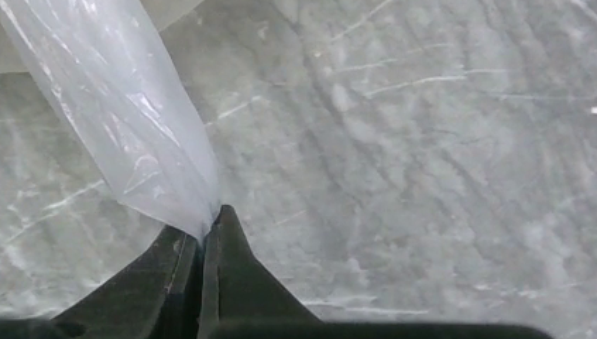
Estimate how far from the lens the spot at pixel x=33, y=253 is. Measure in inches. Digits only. 8.8
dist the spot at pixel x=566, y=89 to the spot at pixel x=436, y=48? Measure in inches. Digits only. 2.0
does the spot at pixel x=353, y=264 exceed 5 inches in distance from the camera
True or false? True
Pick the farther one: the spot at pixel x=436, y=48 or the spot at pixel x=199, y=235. spot at pixel x=436, y=48
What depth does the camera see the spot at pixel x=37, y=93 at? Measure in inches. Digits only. 8.1
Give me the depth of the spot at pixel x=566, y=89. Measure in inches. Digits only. 9.0
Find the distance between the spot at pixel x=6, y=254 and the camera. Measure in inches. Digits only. 8.8
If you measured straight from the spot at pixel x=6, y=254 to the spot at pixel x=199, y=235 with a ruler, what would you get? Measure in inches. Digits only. 5.4
